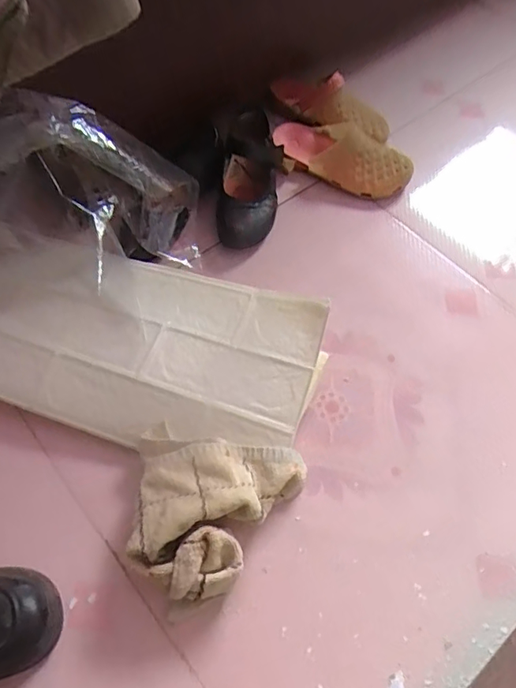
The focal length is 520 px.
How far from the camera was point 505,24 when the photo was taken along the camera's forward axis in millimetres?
965

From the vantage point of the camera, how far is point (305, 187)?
83.3cm

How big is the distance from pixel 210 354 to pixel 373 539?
0.925 feet

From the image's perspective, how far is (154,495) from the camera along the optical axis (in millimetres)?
534

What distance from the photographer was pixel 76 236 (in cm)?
70.7

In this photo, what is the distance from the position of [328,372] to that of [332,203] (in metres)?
0.30

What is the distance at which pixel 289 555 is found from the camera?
0.57 metres

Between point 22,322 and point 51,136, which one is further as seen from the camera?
point 22,322

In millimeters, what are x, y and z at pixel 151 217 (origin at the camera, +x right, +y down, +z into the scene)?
(-149, -176, 723)

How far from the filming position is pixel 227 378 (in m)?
0.61

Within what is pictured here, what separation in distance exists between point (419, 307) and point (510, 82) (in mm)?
565

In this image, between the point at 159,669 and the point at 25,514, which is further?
the point at 25,514

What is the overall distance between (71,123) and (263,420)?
381 mm

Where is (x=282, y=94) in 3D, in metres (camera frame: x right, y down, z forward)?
(0.041, -0.429, 0.891)

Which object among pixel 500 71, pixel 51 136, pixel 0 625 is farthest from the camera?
pixel 500 71

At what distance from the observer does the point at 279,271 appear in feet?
2.48

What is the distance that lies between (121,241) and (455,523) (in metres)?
0.56

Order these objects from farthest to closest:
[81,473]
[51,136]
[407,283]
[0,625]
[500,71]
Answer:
[500,71] → [407,283] → [81,473] → [51,136] → [0,625]

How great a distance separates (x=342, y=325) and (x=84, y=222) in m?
0.37

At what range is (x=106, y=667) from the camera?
0.51 metres

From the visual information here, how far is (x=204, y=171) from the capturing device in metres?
0.80

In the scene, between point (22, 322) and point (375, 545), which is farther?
point (22, 322)

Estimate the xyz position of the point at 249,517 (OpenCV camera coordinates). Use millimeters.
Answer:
(-8, 177, 530)
